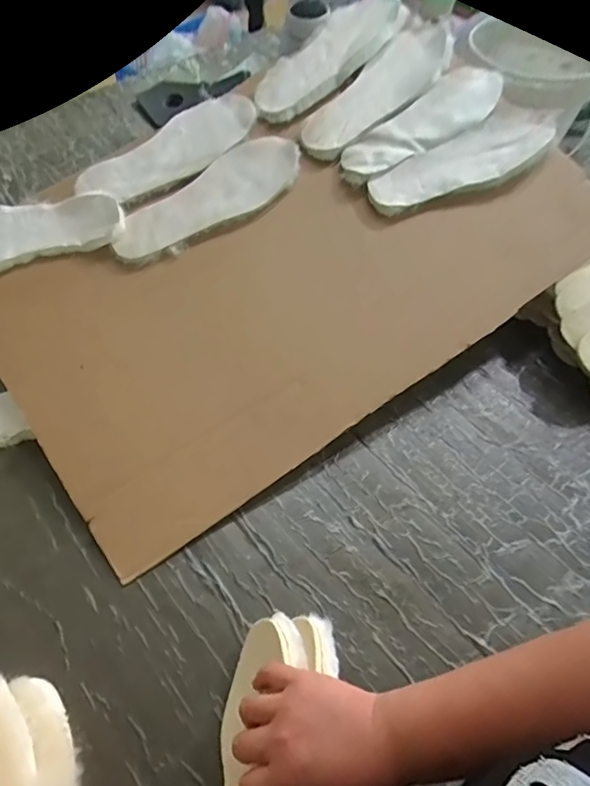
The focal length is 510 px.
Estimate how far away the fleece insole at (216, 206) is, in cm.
66.1
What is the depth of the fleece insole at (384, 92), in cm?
68.7
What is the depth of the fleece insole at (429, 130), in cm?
67.1
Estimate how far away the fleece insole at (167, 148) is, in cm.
68.2
